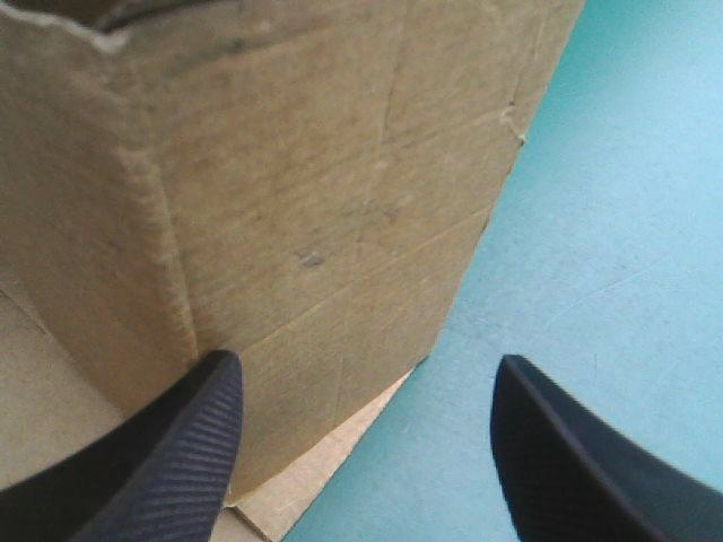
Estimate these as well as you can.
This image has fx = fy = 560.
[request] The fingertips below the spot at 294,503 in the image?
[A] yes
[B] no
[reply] [B]
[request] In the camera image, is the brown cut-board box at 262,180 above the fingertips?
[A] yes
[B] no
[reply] [A]
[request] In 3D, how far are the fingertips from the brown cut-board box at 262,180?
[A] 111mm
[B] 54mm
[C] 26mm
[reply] [B]
